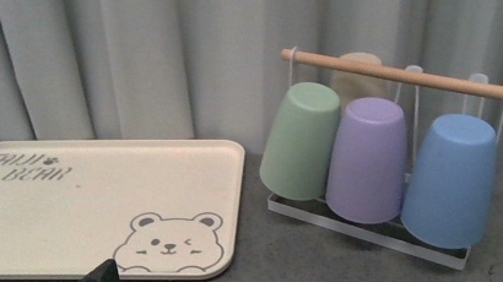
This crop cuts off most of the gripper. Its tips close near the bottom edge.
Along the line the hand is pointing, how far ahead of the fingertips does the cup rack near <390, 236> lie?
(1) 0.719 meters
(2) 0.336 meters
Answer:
2
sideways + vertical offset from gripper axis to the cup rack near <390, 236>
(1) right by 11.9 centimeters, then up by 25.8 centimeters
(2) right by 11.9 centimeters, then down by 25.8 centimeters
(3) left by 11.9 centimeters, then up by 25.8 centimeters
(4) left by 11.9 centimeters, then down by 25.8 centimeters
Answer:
2
